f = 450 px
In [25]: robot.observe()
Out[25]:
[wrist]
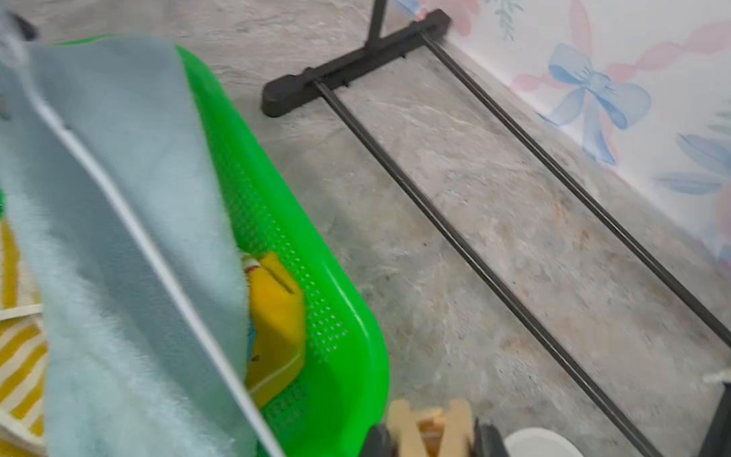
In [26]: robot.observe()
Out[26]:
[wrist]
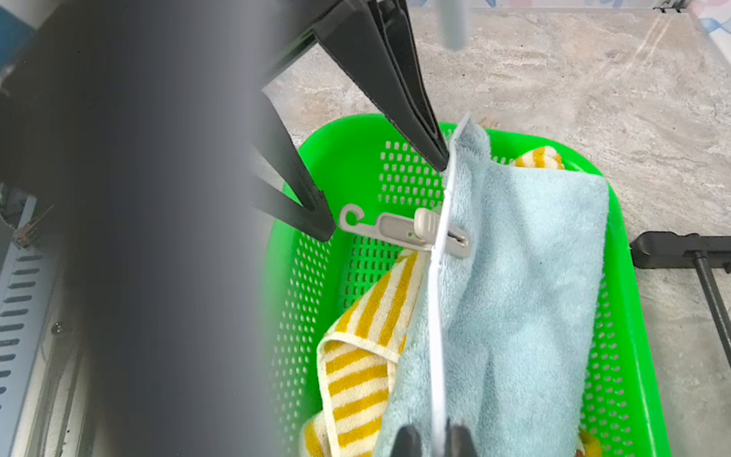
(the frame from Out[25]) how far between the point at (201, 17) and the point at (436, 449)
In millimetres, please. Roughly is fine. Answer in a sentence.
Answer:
The point at (201, 17) and the point at (436, 449) sit about 608 mm from each other.
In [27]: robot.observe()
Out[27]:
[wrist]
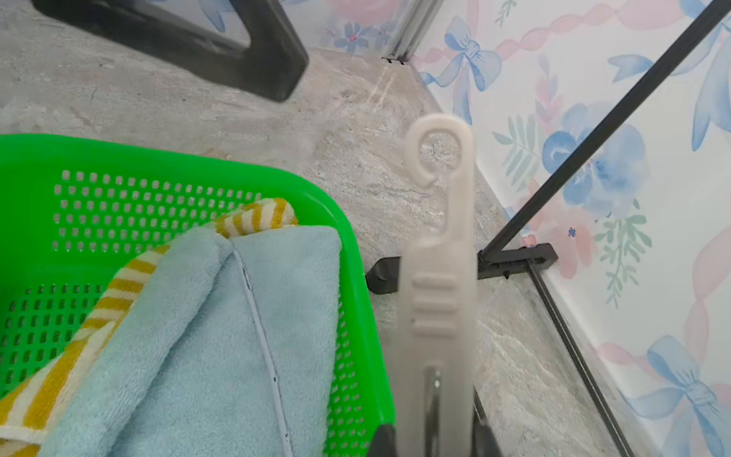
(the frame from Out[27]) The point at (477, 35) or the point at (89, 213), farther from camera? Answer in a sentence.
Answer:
Comparing how far the point at (477, 35) and the point at (89, 213) are from the camera, the farther is the point at (477, 35).
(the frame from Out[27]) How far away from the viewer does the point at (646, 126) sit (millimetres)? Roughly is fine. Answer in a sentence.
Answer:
The image puts the point at (646, 126) at a depth of 519 mm.
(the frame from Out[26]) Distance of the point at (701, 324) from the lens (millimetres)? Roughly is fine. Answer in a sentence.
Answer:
The point at (701, 324) is at a depth of 392 mm.
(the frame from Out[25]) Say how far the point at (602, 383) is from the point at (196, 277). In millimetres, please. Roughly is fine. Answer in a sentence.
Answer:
As the crow flies, the point at (602, 383) to the point at (196, 277) is 393 mm.
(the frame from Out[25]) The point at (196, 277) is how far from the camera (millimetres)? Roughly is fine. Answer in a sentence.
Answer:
The point at (196, 277) appears at a camera distance of 341 mm.
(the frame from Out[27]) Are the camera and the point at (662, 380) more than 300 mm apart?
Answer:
Yes
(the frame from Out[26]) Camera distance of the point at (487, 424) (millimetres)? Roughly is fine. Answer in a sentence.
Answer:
The camera depth at the point at (487, 424) is 277 mm.
